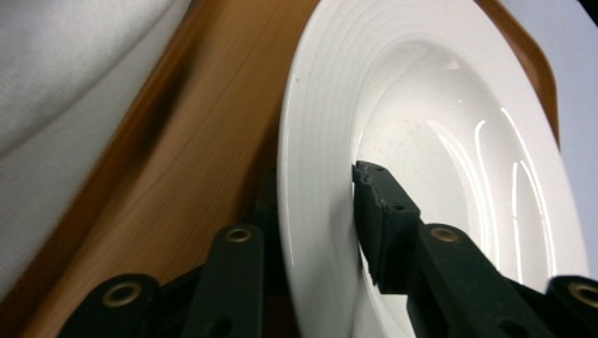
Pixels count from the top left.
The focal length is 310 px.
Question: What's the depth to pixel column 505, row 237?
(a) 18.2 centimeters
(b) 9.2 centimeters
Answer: a

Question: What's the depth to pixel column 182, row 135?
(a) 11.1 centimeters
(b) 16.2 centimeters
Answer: a

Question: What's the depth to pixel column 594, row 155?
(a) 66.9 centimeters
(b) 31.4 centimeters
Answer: b

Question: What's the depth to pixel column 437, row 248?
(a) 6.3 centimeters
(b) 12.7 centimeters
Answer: a

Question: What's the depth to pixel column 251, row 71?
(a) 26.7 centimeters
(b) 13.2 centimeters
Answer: b

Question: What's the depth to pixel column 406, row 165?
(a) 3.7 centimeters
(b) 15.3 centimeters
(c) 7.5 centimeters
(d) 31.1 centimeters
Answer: b

